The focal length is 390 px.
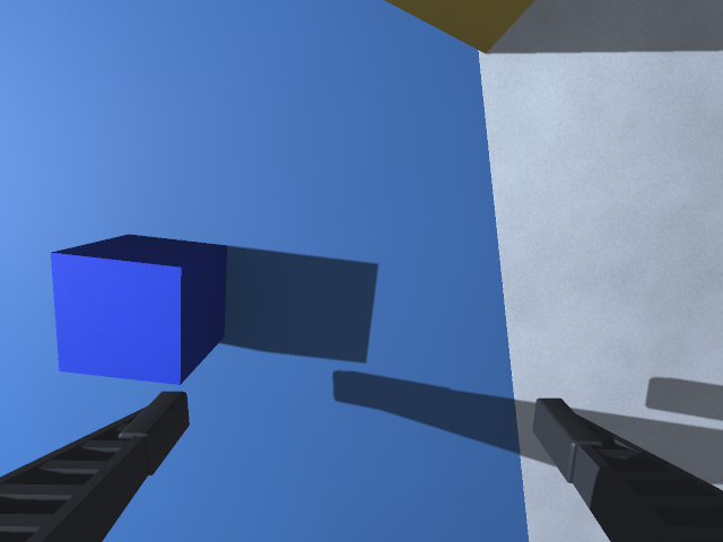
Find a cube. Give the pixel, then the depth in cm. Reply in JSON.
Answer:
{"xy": [139, 306], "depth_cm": 9.8}

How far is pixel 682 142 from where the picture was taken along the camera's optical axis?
0.381ft

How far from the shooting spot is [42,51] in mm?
115

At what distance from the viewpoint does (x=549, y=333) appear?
0.429 ft

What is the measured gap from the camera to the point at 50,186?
0.406 feet

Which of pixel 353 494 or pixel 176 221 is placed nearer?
pixel 176 221

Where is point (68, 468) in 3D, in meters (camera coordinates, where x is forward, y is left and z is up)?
(0.077, 0.057, -0.039)

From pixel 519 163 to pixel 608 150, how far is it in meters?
0.026

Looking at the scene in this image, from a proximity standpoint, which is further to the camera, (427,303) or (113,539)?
(113,539)

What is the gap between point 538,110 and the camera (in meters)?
0.115

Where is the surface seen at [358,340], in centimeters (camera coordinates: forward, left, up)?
(13.3, 0.1, -2.4)

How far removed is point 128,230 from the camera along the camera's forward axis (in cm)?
12.6

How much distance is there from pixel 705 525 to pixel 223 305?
4.98 inches

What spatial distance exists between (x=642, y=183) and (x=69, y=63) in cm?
17.4

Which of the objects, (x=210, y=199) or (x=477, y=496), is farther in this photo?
(x=477, y=496)

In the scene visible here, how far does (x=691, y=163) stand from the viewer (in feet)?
0.385

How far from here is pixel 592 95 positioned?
0.114m

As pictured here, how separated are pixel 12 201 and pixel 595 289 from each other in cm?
18.8
